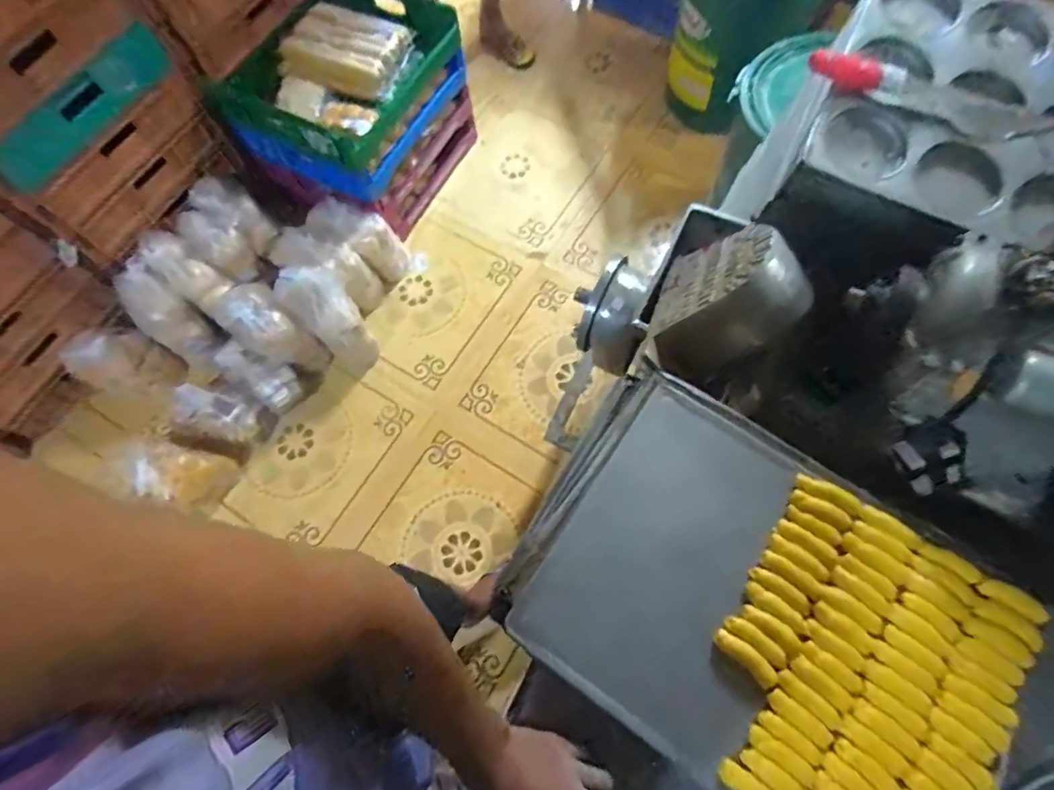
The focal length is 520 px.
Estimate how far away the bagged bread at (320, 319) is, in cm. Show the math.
Edge pixels: (281, 268), (373, 366)
Real size: about 36.4 cm
Size in the image = sqrt((373 - 281)^2 + (366 - 268)^2) = 134 px
Depth = focal length * real size / size in the image = 520 * 36.4 / 134 = 141.3 cm
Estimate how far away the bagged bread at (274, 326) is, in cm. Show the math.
Edge pixels: (232, 287), (318, 372)
Real size: about 34.0 cm
Size in the image = sqrt((318 - 232)^2 + (372 - 287)^2) = 121 px
Depth = focal length * real size / size in the image = 520 * 34.0 / 121 = 146.1 cm
